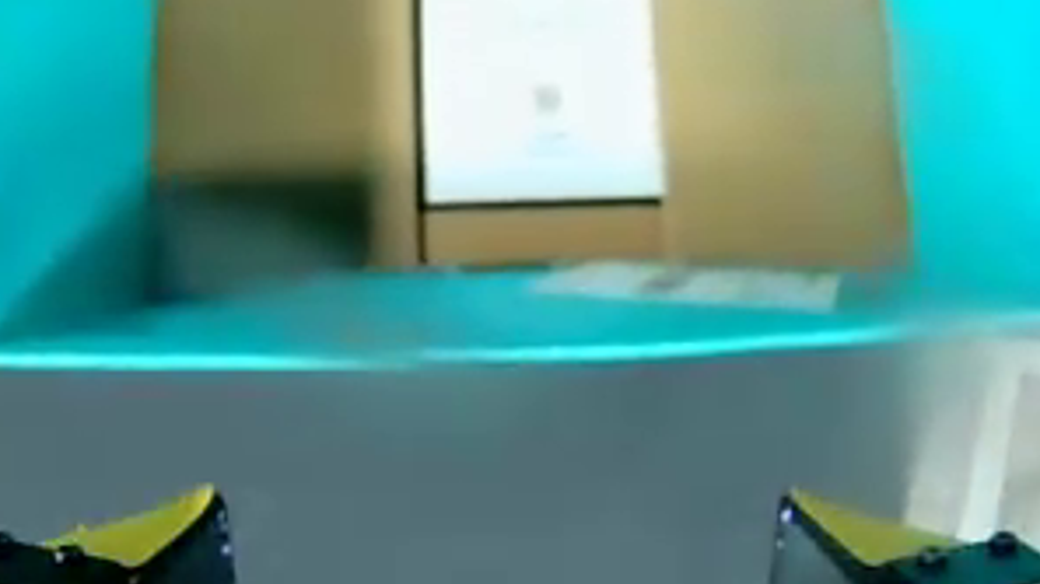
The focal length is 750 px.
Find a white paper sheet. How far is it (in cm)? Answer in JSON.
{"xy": [537, 40], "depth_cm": 34.8}
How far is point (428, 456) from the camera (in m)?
0.350
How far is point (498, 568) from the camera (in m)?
0.350
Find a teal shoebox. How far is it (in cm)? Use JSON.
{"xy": [57, 47], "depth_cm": 25.2}
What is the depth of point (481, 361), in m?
0.193
